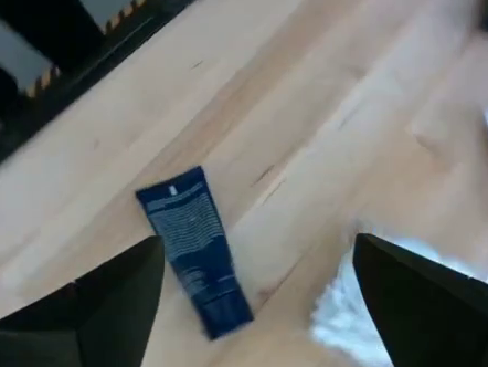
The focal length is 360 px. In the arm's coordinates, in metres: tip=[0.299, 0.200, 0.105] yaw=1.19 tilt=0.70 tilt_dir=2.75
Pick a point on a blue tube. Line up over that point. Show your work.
Blue tube: pixel (177, 200)
Spot straight below the gripper: (248, 289)
Offset right in the image ≈ -0.044 m
Offset up in the image ≈ 0.053 m
Image right, in the arm's axes = (cos(yaw), sin(yaw)) = (cos(1.19), sin(1.19)) = (0.372, 0.928)
Image up, in the arm's axes = (-sin(yaw), cos(yaw)) = (-0.928, 0.372)
Move = offset right × image right + offset up × image up = -0.044 × (0.372, 0.928) + 0.053 × (-0.928, 0.372) = (-0.066, -0.021) m
New position = tip + move = (0.299, 0.200) + (-0.066, -0.021) = (0.233, 0.179) m
Length of the move = √((-0.066)² + (-0.021)²) = 0.069 m
Lined up before the move (within 0.02 m)? 0.069 ≥ 0.02, so no
